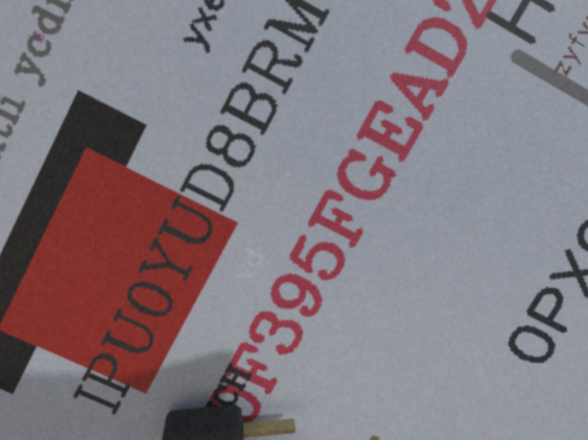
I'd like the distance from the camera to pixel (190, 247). 218mm
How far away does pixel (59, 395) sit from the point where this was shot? 227mm
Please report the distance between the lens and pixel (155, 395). 230mm
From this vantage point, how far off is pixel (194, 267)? 219mm
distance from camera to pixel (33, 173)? 208mm
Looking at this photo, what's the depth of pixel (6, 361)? 223mm
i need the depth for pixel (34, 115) 203mm
